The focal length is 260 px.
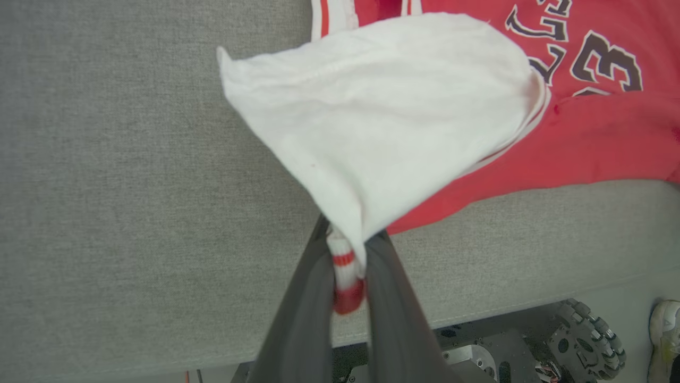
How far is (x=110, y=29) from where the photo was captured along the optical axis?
0.132 meters

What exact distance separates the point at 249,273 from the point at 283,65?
115 mm

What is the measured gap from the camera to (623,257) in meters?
0.213

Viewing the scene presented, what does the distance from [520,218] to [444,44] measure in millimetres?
133

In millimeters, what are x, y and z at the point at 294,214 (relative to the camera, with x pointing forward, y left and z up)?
(152, 26, -19)

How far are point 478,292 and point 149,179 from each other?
223 mm

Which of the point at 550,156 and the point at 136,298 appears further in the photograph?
the point at 550,156

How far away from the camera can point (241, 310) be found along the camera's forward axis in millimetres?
152

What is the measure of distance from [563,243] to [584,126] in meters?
0.089

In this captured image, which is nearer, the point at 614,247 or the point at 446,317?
the point at 446,317

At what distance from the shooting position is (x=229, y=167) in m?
0.144

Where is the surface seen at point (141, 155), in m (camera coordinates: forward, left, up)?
(0.135, 0.104, 0.015)

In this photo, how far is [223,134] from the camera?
14.2cm

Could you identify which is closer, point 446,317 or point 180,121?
point 180,121

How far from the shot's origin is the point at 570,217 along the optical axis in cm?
19.4

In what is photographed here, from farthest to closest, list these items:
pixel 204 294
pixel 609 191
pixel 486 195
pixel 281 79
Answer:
pixel 609 191, pixel 486 195, pixel 204 294, pixel 281 79

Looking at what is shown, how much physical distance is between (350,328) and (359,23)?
7.48 inches

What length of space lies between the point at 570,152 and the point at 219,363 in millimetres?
279

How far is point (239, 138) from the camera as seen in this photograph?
14.4 cm

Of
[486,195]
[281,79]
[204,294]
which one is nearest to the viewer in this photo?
[281,79]

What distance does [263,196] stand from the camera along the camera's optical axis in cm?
14.8

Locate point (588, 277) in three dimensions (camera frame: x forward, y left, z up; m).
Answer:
(0.207, -0.211, -0.080)

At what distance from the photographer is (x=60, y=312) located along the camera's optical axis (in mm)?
131
